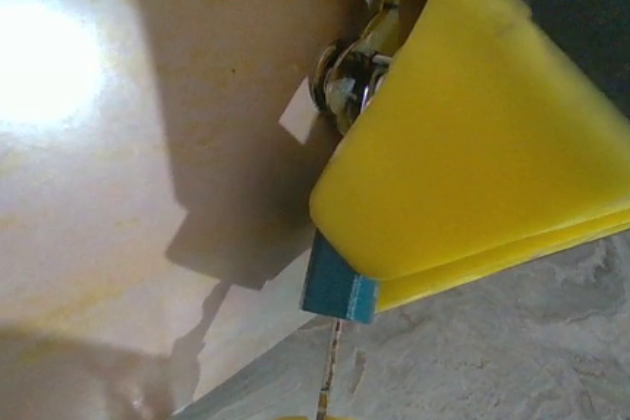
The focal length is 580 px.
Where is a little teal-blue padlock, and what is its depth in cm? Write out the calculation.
Position in the image: (339, 296)
Edges: (306, 271), (377, 286)
Size in pixels = √((377 - 306)² + (286 - 271)²) = 73 px
Real size ≈ 1.1 cm
Distance = focal length · real size / size in pixels = 580 · 1.1 / 73 = 8.7 cm
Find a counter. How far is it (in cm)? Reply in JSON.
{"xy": [532, 384], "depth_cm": 33.1}
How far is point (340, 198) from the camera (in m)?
0.08
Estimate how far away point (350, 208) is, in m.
0.08
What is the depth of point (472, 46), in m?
0.07
